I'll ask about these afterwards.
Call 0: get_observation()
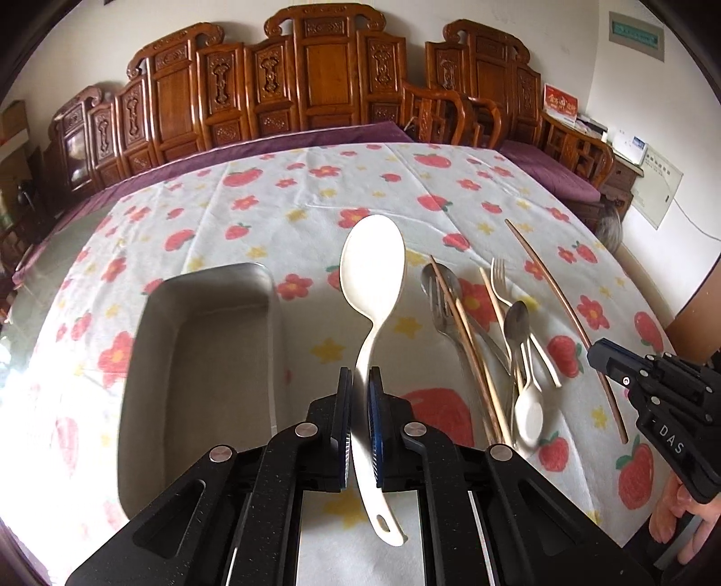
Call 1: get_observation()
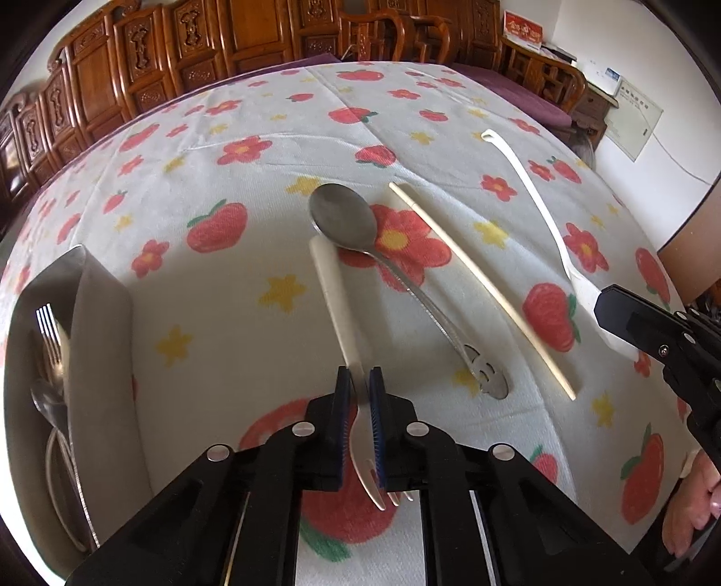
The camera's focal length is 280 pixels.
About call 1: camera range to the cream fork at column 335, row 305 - 14.8cm
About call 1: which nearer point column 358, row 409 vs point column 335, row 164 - point column 358, row 409
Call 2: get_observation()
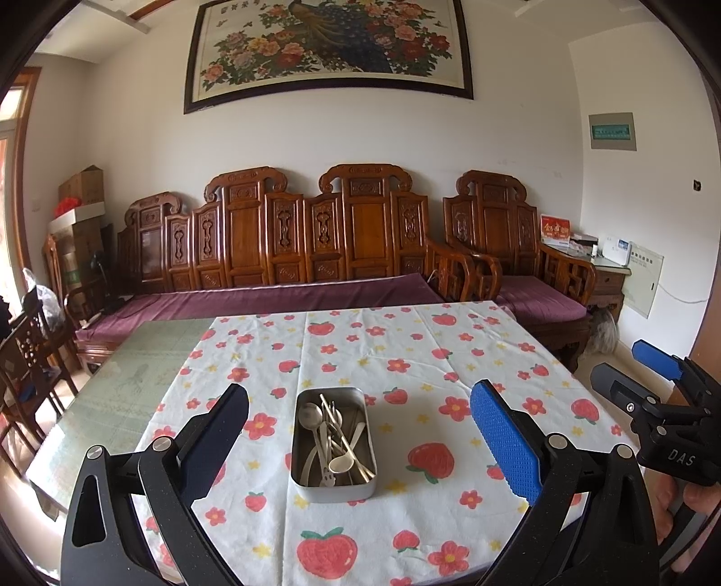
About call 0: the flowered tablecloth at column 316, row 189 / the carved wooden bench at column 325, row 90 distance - 88.8cm
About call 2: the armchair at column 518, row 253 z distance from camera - 154.6cm
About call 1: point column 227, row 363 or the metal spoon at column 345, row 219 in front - point column 227, row 363
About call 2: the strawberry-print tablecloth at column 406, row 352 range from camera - 68.9cm
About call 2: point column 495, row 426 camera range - 8.8cm
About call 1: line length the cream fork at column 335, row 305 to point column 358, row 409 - 5.6cm
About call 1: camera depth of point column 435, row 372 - 13.3cm
